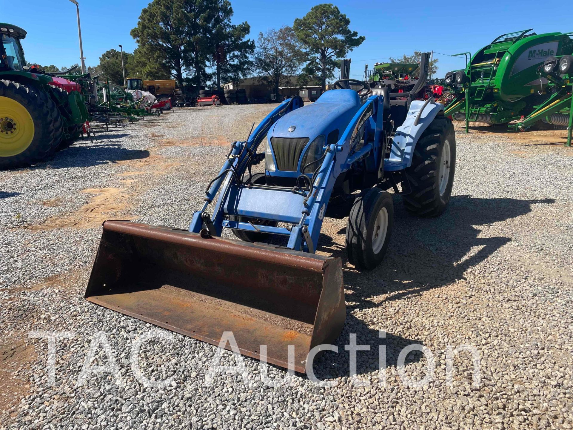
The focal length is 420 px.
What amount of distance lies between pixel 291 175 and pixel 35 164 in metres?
8.17

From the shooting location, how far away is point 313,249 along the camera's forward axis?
323 centimetres

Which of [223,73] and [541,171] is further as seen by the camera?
[223,73]

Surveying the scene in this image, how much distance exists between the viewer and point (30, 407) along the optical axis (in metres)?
2.36

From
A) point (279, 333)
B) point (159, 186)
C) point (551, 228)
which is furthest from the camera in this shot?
point (159, 186)

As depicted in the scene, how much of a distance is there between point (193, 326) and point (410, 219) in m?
3.55

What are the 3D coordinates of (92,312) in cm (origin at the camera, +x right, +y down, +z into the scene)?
(-156, 78, 336)

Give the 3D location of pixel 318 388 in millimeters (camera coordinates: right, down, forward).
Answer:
(189, 1033, 2486)

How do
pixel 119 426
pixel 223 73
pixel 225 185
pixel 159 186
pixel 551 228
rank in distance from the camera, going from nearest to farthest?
1. pixel 119 426
2. pixel 225 185
3. pixel 551 228
4. pixel 159 186
5. pixel 223 73

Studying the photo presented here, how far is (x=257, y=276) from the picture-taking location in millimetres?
3234

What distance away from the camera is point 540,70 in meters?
11.5

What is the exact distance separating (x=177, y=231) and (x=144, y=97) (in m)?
24.2

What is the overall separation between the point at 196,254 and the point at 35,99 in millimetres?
7835

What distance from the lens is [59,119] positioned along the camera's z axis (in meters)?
9.71

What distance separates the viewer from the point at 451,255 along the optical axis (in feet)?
14.5

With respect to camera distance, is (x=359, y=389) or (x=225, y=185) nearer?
(x=359, y=389)

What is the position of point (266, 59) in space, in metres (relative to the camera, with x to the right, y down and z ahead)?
(-2.60, -20.01, 53.84)

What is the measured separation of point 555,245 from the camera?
4.55 meters

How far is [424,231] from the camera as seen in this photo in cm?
515

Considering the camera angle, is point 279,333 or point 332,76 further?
point 332,76

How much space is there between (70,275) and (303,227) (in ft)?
8.06

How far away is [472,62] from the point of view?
1414 cm

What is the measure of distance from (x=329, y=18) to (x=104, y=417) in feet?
172
